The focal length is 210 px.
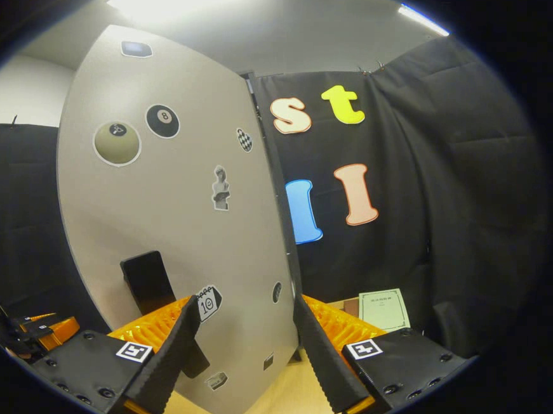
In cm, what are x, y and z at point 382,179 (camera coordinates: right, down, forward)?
(52.7, -15.6, 89.5)

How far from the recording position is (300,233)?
87.7cm

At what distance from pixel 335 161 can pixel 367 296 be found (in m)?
0.672

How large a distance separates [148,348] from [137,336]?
19 mm

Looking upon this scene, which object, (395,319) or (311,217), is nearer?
(395,319)

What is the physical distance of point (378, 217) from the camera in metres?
0.890

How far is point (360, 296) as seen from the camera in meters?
0.677

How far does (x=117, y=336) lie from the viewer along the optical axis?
0.197 feet

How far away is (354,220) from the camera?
0.894 m

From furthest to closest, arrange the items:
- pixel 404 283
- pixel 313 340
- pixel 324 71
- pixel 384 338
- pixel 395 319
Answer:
1. pixel 324 71
2. pixel 404 283
3. pixel 395 319
4. pixel 313 340
5. pixel 384 338

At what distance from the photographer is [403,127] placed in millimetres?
809

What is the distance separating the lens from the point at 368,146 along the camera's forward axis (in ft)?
2.968

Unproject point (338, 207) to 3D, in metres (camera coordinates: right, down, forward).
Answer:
(0.285, 0.002, 0.895)

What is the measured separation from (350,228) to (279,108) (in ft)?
2.409

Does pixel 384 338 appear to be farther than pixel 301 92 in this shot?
No

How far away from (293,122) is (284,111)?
83 mm

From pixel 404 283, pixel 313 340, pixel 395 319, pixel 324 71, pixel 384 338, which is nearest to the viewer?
pixel 384 338

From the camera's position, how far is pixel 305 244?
2.885 ft

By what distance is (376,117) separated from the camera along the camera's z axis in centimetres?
90.3

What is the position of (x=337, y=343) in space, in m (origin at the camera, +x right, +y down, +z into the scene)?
(0.035, 0.077, 0.078)

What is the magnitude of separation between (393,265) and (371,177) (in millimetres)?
496

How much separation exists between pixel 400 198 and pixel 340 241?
387mm

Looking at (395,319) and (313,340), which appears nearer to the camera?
(313,340)
